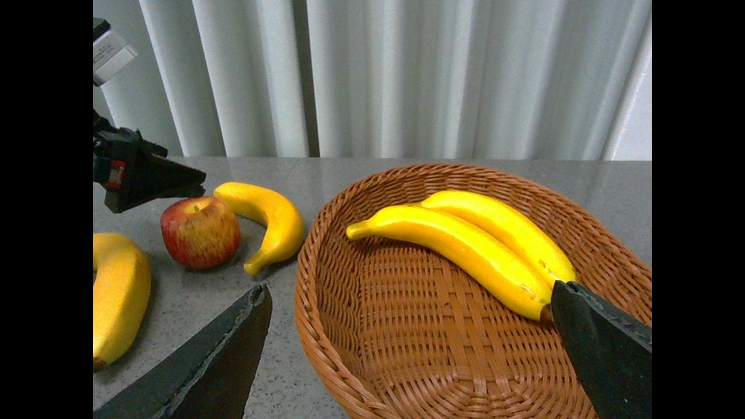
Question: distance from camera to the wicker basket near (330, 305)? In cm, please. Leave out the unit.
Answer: 26.0

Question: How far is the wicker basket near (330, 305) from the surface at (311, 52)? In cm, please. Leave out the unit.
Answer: 44.8

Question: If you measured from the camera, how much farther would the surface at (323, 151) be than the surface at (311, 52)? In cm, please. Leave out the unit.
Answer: 8.8

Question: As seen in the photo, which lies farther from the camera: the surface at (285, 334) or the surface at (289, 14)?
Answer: surface at (289, 14)

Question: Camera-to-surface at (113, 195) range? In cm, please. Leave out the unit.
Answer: 27.9

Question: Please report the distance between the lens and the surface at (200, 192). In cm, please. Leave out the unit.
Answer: 34.1

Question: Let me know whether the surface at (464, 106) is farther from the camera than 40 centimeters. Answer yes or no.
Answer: Yes

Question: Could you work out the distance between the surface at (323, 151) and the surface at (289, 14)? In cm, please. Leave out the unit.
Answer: 22.6

